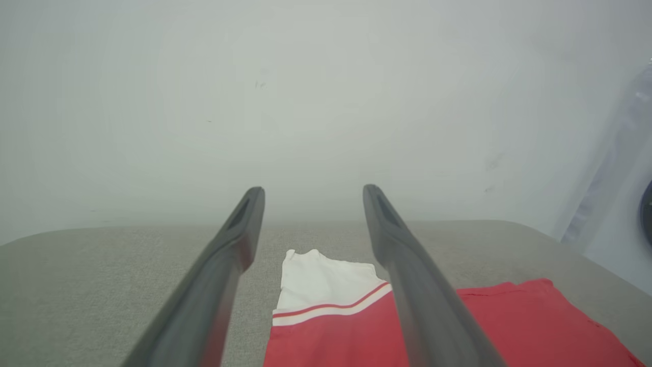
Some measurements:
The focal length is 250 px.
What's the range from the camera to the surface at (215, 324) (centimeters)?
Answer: The depth is 6.3 cm.
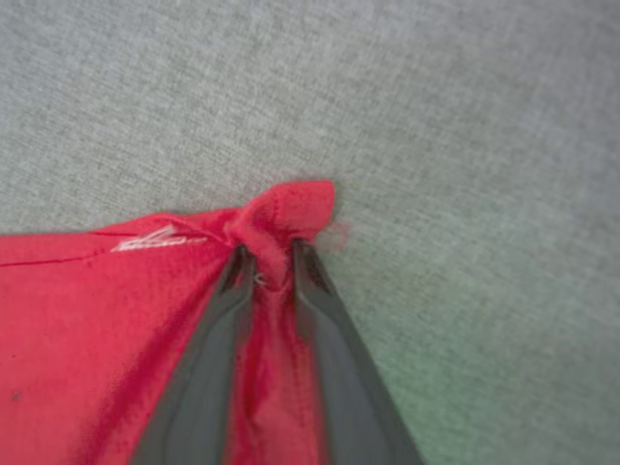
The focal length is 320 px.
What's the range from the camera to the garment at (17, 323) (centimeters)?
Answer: The depth is 8.4 cm.
